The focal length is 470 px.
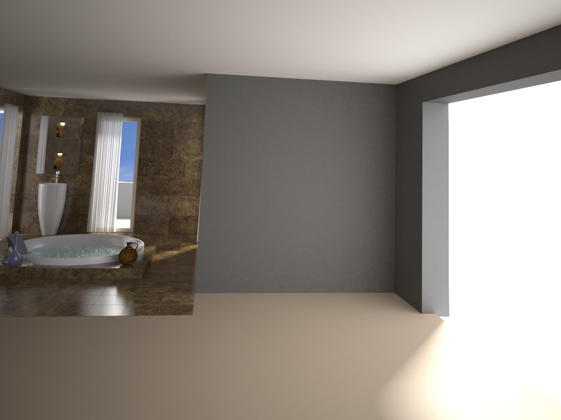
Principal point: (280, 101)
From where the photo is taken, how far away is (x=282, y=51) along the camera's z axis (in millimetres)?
4258

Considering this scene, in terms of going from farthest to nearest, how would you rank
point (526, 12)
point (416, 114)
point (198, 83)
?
point (198, 83) → point (416, 114) → point (526, 12)

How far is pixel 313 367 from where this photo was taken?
355cm

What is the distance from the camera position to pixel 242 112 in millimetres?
5585

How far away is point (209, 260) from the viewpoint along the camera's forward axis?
5352 millimetres

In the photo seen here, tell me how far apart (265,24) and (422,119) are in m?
2.50

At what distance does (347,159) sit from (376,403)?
294 centimetres

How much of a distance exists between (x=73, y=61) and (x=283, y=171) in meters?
2.65

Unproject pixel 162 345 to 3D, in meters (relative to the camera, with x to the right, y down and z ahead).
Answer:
(-0.96, 1.99, 3.84)

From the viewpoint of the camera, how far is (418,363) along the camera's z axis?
12.1 feet

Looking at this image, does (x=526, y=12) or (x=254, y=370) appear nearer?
(x=526, y=12)

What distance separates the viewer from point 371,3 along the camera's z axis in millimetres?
2832

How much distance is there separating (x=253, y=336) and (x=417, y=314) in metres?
1.80

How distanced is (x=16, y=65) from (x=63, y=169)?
149 inches

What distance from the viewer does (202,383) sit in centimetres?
324

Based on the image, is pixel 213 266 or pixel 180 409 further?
pixel 213 266

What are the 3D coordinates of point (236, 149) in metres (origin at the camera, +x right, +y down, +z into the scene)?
(-0.52, 0.56, 5.53)

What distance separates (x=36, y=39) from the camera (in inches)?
163

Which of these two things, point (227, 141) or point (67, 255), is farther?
point (67, 255)

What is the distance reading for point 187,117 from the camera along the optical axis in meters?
9.25

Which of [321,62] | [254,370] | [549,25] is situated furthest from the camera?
[321,62]

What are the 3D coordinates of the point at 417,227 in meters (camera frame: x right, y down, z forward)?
(1.47, 1.36, 5.10)

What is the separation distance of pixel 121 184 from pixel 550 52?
10.2 m
